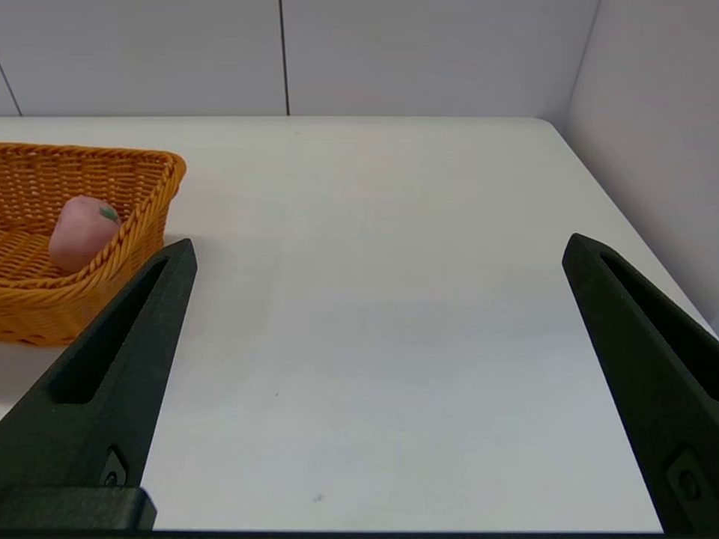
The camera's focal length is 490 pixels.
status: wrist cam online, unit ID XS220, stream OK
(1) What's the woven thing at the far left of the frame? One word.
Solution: Basket
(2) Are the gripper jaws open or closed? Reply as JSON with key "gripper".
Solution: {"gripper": "open"}
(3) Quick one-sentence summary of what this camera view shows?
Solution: Two dark gripper fingers are spread over a mostly empty white table, with an orange-brown wicker basket holding a pink fruit-like item at the left.
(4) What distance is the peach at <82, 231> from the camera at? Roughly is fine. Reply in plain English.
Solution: Somewhere near 347 mm.
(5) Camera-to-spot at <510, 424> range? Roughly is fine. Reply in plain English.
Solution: 297 mm from the camera.
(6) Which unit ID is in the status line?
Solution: Unit ID XS220
